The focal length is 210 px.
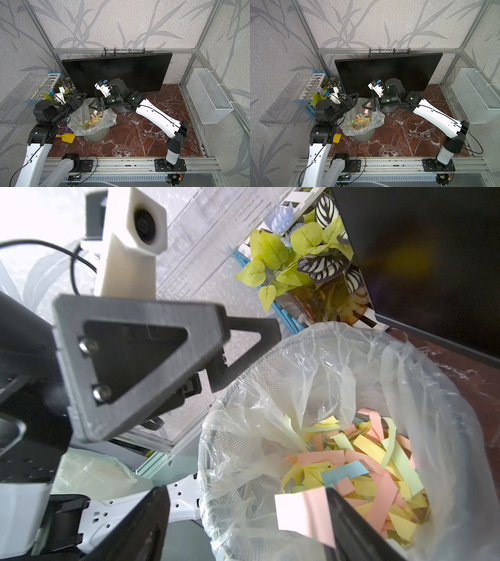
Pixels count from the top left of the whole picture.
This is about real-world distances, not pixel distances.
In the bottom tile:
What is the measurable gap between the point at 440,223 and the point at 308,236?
9.09 inches

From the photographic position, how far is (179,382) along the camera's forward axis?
90mm

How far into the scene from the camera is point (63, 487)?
1.593 ft

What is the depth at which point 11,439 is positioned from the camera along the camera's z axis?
0.509 ft

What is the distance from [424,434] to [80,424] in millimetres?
237

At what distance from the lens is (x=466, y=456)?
0.128m

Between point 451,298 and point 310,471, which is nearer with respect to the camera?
point 451,298

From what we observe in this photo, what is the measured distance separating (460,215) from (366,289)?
0.409 ft

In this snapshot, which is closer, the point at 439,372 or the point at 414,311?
the point at 439,372

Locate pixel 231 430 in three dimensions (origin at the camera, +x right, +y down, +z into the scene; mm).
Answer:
(-25, 71, 278)

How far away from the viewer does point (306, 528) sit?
0.322 feet

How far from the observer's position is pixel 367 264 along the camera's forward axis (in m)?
0.219

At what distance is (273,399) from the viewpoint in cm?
30.2

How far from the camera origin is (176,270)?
44.7 centimetres

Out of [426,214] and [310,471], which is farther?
[310,471]

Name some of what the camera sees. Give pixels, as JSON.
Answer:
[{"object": "pink sticky note", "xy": [301, 511]}]

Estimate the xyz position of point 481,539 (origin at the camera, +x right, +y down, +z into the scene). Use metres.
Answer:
(0.123, 0.083, 0.117)

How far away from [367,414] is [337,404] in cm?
5.0
